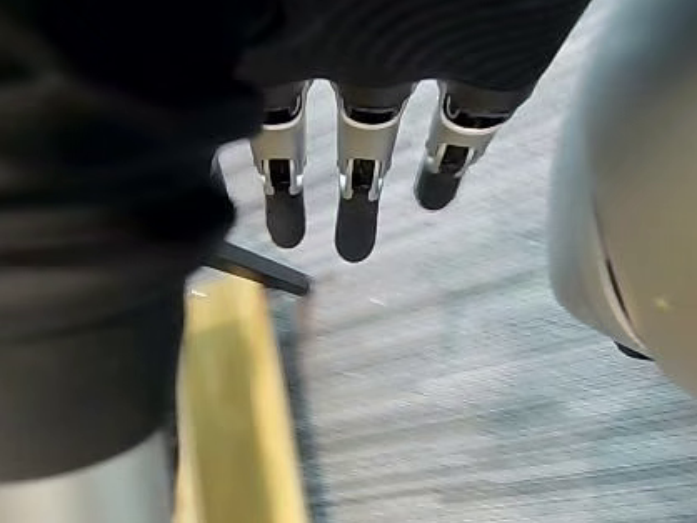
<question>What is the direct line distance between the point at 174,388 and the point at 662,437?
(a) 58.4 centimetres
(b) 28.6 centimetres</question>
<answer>a</answer>
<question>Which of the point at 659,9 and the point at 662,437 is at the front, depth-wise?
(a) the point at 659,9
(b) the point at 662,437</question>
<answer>a</answer>
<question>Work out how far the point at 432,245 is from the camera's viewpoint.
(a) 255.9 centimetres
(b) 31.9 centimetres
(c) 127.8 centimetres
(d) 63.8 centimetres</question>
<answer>d</answer>
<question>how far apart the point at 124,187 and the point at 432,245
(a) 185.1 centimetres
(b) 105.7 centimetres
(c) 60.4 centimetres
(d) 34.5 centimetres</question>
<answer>c</answer>
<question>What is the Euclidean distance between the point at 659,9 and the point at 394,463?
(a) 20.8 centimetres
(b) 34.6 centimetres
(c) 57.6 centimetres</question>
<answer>c</answer>
